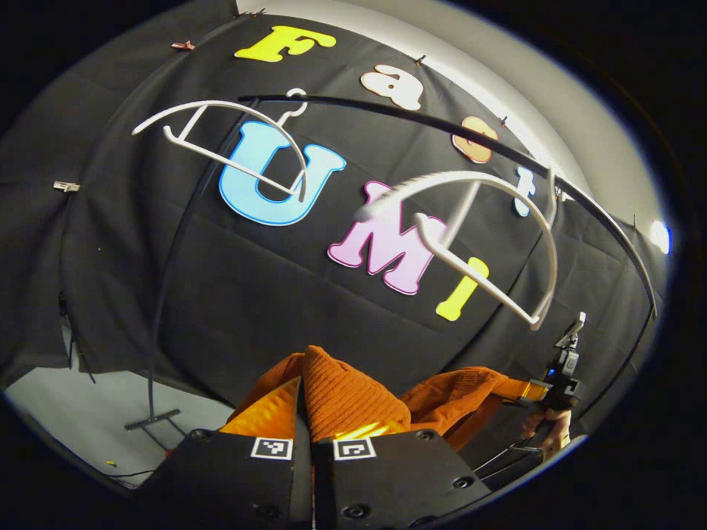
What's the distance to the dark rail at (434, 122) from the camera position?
Approximately 0.225 m.
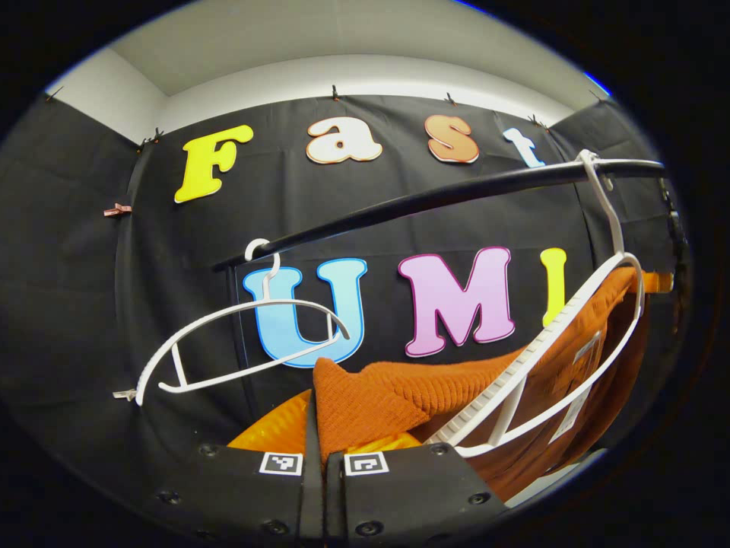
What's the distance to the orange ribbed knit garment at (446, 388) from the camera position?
Approximately 0.110 m.
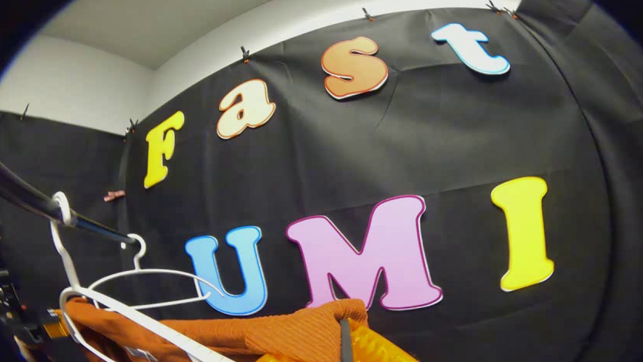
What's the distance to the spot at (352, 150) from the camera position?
Approximately 0.599 m.
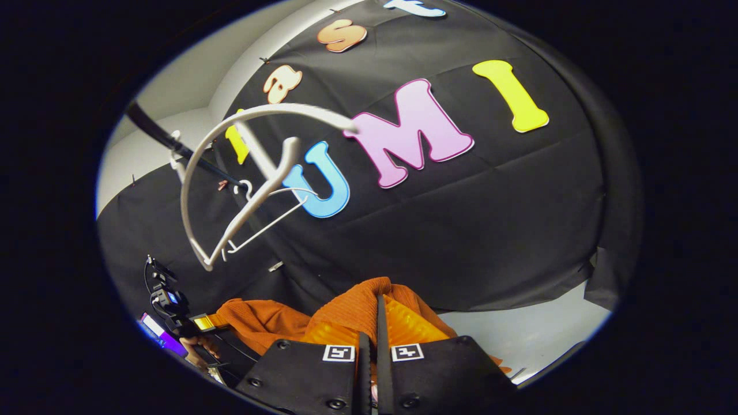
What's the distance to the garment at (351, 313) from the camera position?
Approximately 0.098 m.
